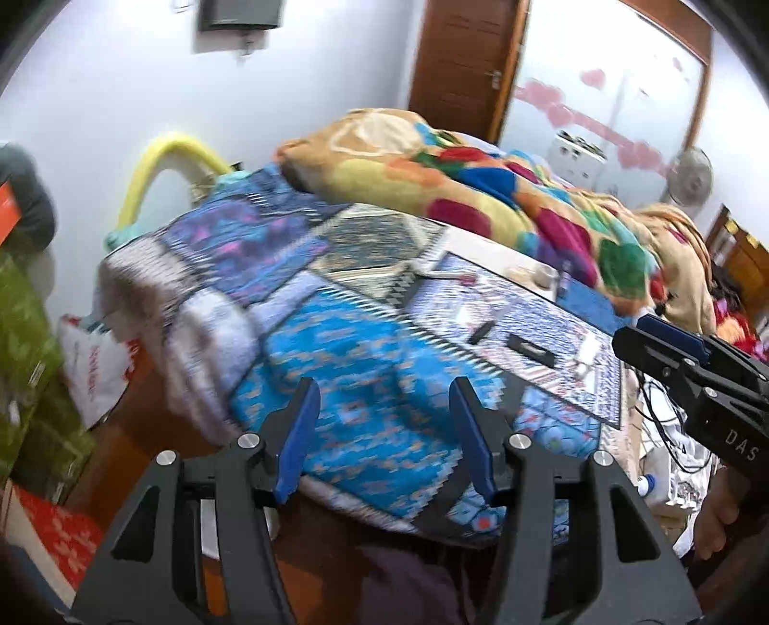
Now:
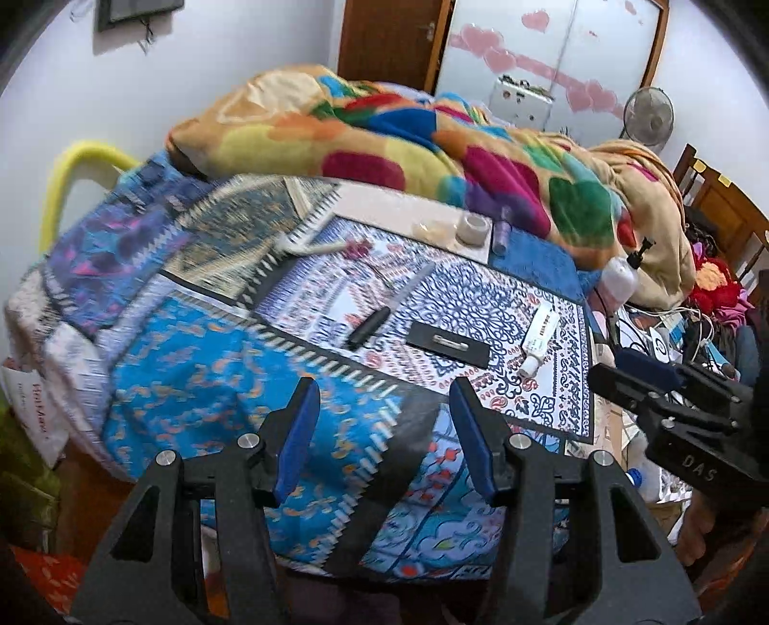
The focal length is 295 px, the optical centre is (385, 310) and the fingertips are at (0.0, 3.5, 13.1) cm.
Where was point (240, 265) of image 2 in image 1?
[380, 276]
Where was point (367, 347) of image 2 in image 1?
[480, 345]
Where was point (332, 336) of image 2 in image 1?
[457, 335]
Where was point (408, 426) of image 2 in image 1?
[508, 397]
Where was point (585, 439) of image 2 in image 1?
[615, 426]
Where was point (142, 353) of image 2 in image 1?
[299, 326]
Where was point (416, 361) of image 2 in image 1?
[511, 357]
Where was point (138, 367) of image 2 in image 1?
[296, 337]
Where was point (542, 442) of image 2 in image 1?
[586, 422]
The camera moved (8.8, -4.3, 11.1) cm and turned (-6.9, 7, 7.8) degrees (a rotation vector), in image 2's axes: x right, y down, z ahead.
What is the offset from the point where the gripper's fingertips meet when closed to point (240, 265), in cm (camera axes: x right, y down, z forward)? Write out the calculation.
Match in image 1: (380, 276)
Lens distortion: too large to triangulate
Depth ≈ 27.9 cm
Right of the camera ≈ -15.2 cm
Down from the camera ≈ -4.7 cm
Offset = (right, down, depth) − fingertips = (-15.2, -4.7, 27.9) − (0.0, 3.5, 13.1) = (-15.2, -8.2, 14.8) cm
Is that point where the fingertips would close? no
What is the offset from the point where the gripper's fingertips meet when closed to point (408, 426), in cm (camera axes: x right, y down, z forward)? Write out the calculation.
Match in image 1: (508, 397)
Lens distortion: small
Without the rotation = (508, 397) rotated by (6.9, -7, -7.8) degrees = (473, 343)
Shift in y = 343 − 426 = -83 px
Pixels from centre = 343 − 310 = 33 px
Depth = (focal length × move down − pixels from centre × move ahead) ÷ shift = (295 × (-4.3) − 33 × 11.1) ÷ (-83) = (-1268.5 − 366.3) ÷ (-83) = -1634.8 ÷ (-83) = 19.7 cm
Right of the camera ≈ 1.7 cm
Down from the camera ≈ 8.3 cm
Offset = (right, down, depth) − fingertips = (1.7, 8.3, 19.7) − (0.0, 3.5, 13.1) = (1.7, 4.8, 6.6) cm
Is that point where the fingertips would close? no
